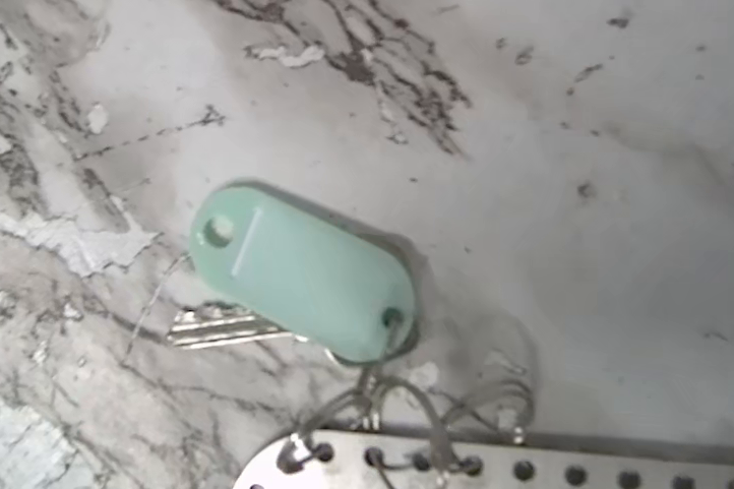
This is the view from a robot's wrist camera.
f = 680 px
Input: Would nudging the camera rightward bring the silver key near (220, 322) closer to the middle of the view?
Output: No
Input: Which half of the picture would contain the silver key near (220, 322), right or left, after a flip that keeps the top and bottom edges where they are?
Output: Right
